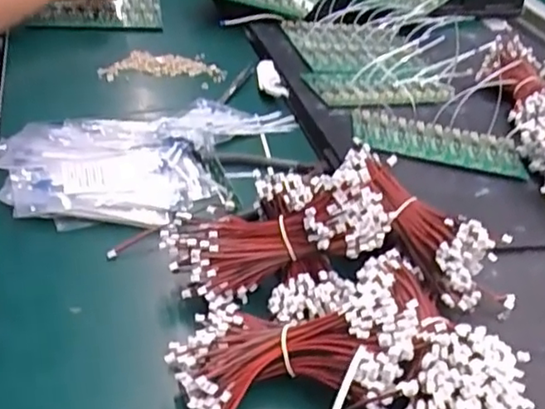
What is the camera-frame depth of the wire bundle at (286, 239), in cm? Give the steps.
Edges: (170, 270), (377, 215)
True span parallel to the image plane ~ 18.1 cm
Span in the image = sqrt((377 - 170)**2 + (270 - 215)**2) = 214 px
Focal length ~ 620 px
Depth = focal length * true span / span in the image = 620 * 18.1 / 214 = 52.4 cm
